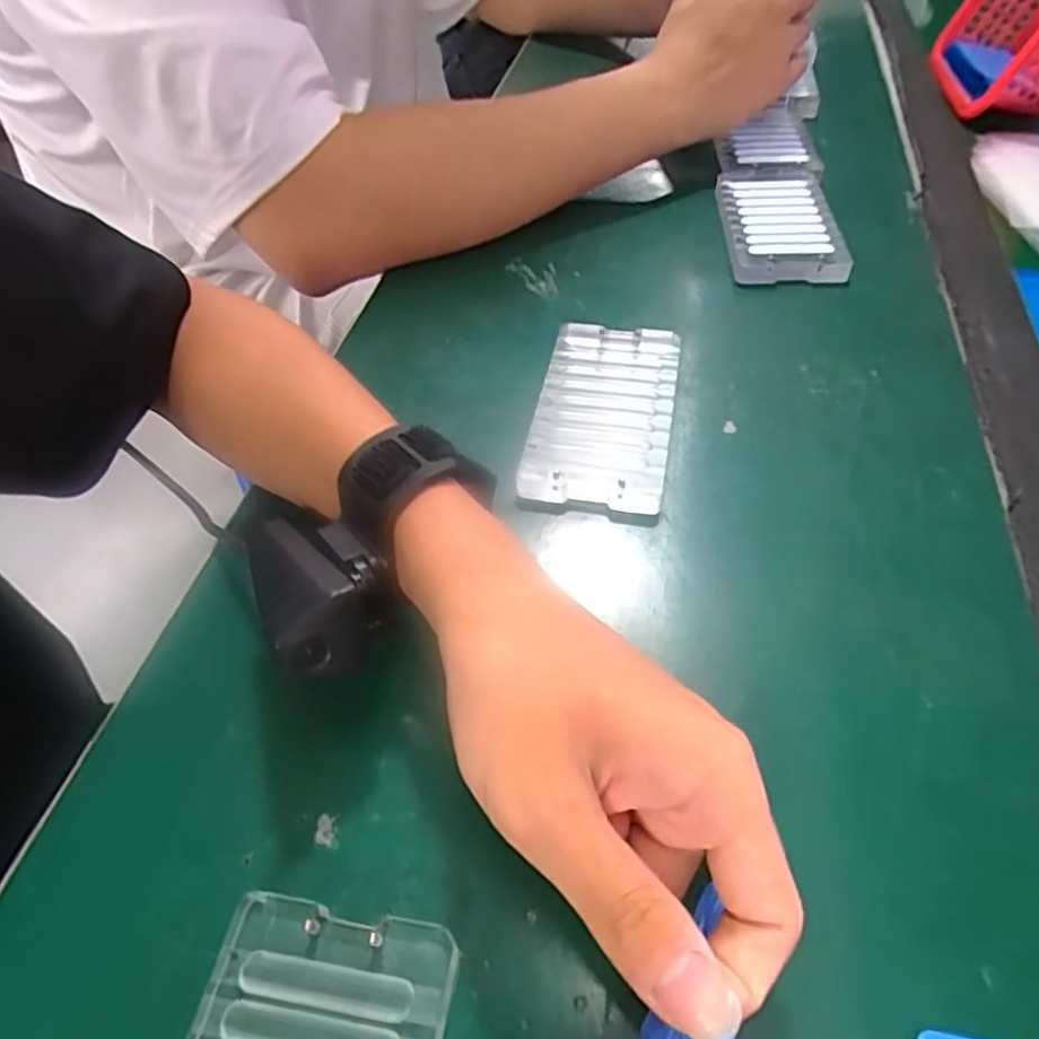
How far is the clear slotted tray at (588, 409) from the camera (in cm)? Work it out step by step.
Edge pixels: (610, 328), (586, 507)
Actual span ≈ 9.2 cm
Apparent span = √((610 - 586)² + (507 - 328)²) = 181 px
Focal length ≈ 670 px
Distance from the camera = focal length · actual span / apparent span = 670 · 9.2 / 181 = 34.1 cm
